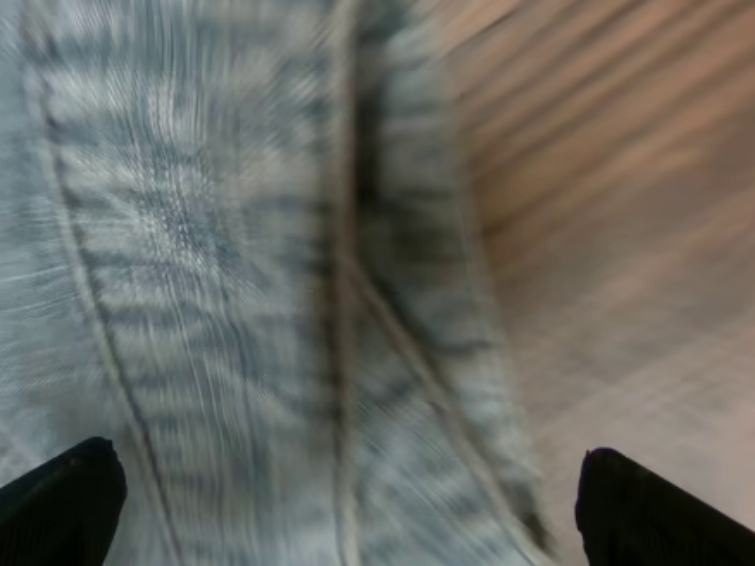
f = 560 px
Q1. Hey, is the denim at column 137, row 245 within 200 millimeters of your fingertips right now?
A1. Yes

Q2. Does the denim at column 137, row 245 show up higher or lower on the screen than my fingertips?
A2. Higher

